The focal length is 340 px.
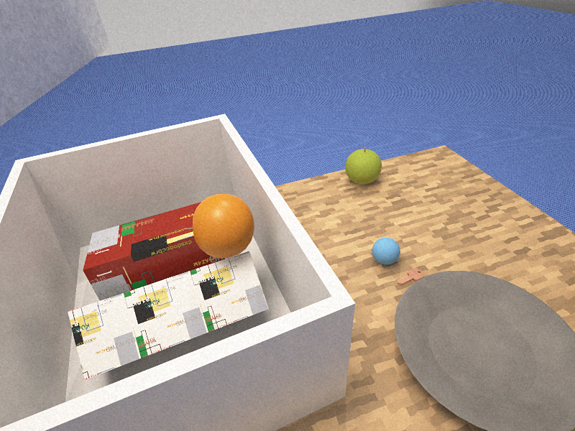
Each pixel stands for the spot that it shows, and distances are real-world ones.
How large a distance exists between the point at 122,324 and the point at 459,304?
1.332ft

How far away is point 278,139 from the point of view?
83.70 inches

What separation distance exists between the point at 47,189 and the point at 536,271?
71.3 centimetres

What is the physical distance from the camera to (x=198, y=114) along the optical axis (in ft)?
8.241

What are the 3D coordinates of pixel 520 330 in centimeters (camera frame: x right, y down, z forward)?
(27.9, 13.8, 40.5)

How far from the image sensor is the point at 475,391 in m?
0.357

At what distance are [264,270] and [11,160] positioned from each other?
2.411 meters

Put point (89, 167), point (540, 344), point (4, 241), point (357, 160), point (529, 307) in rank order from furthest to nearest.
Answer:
point (357, 160), point (89, 167), point (529, 307), point (540, 344), point (4, 241)

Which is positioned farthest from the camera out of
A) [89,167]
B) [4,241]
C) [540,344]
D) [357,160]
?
[357,160]

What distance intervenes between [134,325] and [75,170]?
0.270 metres

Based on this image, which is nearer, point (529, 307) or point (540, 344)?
point (540, 344)

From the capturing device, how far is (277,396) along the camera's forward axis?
0.299m

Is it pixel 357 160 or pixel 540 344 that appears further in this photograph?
pixel 357 160

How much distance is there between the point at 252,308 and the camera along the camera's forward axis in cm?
38.8

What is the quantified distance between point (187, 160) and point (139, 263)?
0.190m

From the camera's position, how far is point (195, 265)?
1.558 ft

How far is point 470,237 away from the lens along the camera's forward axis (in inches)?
21.03

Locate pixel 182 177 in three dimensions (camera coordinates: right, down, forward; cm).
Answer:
(-17.6, -6.4, 56.8)

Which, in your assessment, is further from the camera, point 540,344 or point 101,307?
point 540,344

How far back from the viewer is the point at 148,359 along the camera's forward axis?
40.9cm

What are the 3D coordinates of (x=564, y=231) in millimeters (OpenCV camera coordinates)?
(436, 25, 530)

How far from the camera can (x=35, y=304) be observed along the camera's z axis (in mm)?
379

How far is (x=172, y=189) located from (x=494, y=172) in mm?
1688
